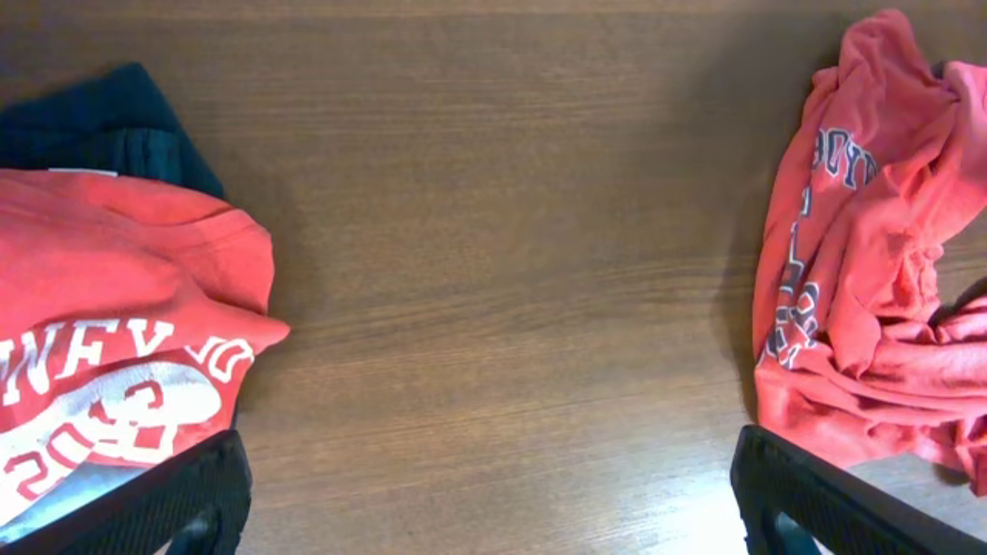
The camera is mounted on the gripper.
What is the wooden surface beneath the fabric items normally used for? Putting things on
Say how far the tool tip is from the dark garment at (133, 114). ~39.4 centimetres.
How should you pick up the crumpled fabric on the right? Pinch a raised fold gently between your fingers and lift slowly so it doesn't snag or drag other cloth along.
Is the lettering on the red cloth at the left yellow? No, the lettering on the red cloth at the left is white.
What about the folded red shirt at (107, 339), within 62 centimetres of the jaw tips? Yep.
